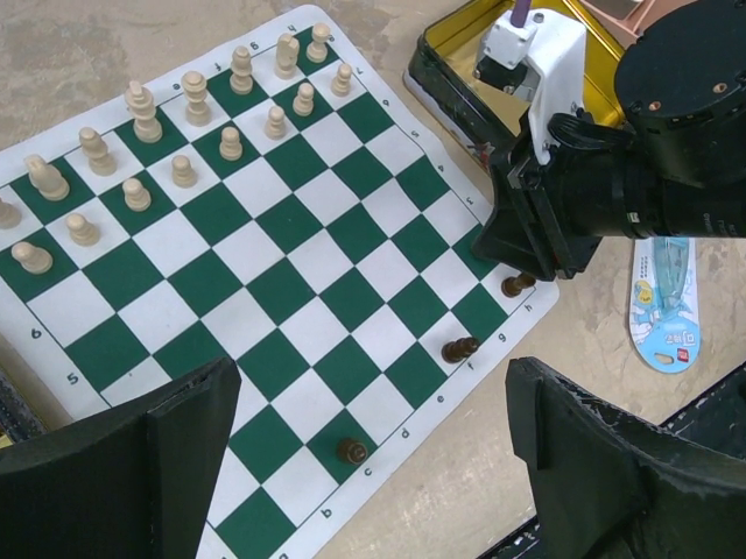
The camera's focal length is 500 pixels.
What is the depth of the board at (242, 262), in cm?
36.0
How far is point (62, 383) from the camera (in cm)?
30.5
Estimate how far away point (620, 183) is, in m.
0.27
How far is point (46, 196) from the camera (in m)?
0.33
